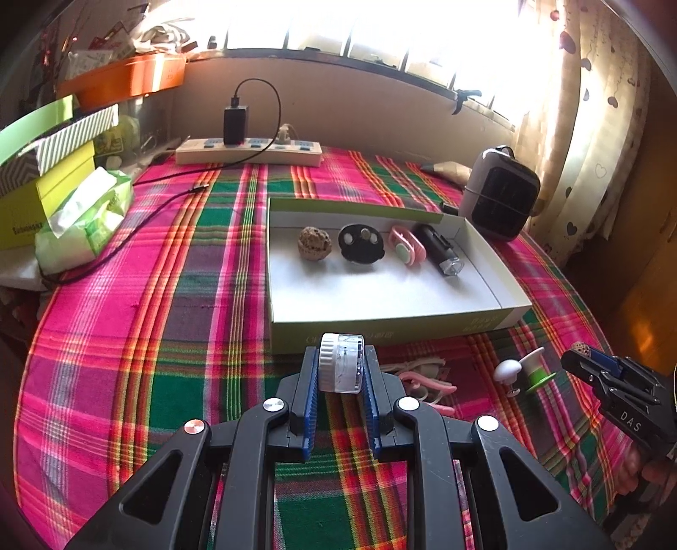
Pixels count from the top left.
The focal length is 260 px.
Measured horizontally, which is nearer the right border of the photo: the white ribbed cap at (341,363) or the black plug? Answer: The white ribbed cap.
Suppose the white ribbed cap at (341,363) is dragged straight away from the black plug. Which way does it move in the camera's view, right or left? Answer: Right.
In a depth visualization where nearer surfaces are drawn brighter, which would appear darker, the white power strip or the white ribbed cap at (341,363)? Answer: The white power strip.
If the camera moved only as far as the black plug is away, would it still fall short of the white ribbed cap at (341,363)? Answer: No.
Suppose the image is mirrored top-to-bottom; is the bumpy brown nut at (314,242) then positioned lower in it than the black plug? Answer: No.
